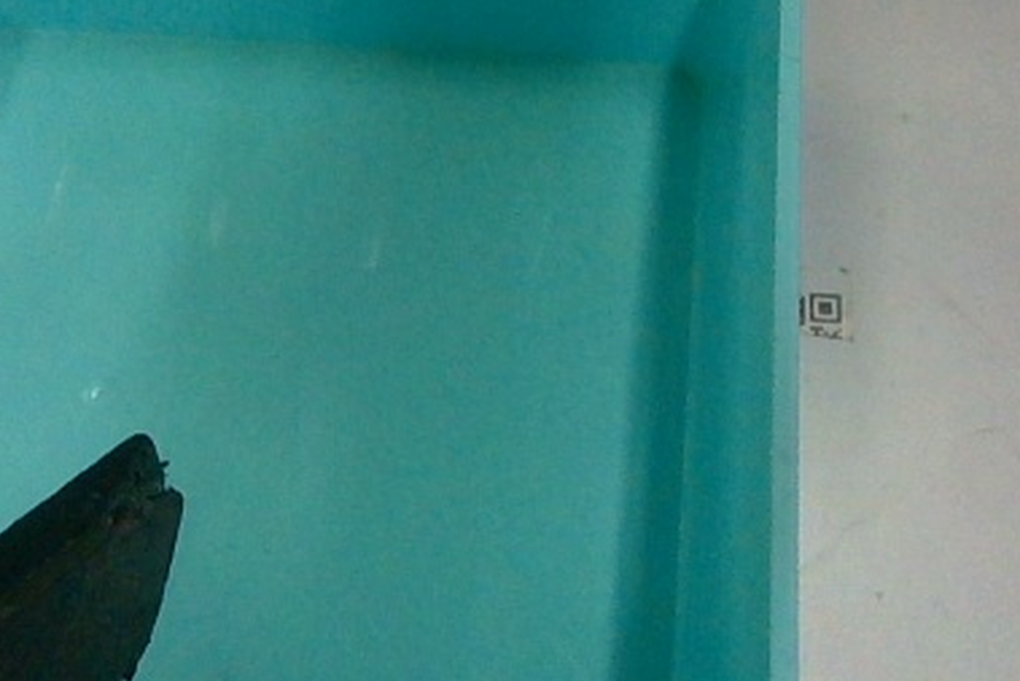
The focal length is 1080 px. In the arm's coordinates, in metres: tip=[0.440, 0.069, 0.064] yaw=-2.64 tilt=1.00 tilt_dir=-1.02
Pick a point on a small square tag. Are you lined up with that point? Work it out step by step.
Small square tag: at (822, 313)
Going straight down, the gripper lands at: (605, 650)
Gap right in the image ≈ 0.055 m
Gap up in the image ≈ 0.080 m
Image right, in the arm's axes = (cos(yaw), sin(yaw)) = (cos(-2.64), sin(-2.64)) = (-0.877, -0.481)
Image up, in the arm's axes = (-sin(yaw), cos(yaw)) = (0.481, -0.877)
Move = gap right × image right + gap up × image up = 0.055 × (-0.877, -0.481) + 0.080 × (0.481, -0.877) = (-0.010, -0.097) m
New position = tip + move = (0.440, 0.069) + (-0.010, -0.097) = (0.430, -0.028) m
Distance to move = √((-0.010)² + (-0.097)²) = 0.098 m
Lined up (within 0.02 m)? 0.098 ≥ 0.02, so no
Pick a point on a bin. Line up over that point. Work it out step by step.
Bin: at (787, 372)
Going straight down, the gripper lands at: (605, 650)
Gap right in the image ≈ 0.028 m
Gap up in the image ≈ 0.029 m
Image right, in the arm's axes = (cos(yaw), sin(yaw)) = (cos(-2.64), sin(-2.64)) = (-0.877, -0.481)
Image up, in the arm's axes = (-sin(yaw), cos(yaw)) = (0.481, -0.877)
Move = gap right × image right + gap up × image up = 0.028 × (-0.877, -0.481) + 0.029 × (0.481, -0.877) = (-0.011, -0.039) m
New position = tip + move = (0.440, 0.069) + (-0.011, -0.039) = (0.429, 0.030) m
Distance to move = √((-0.011)² + (-0.039)²) = 0.041 m
Lined up to begin with (within 0.02 m)? 0.041 ≥ 0.02, so no
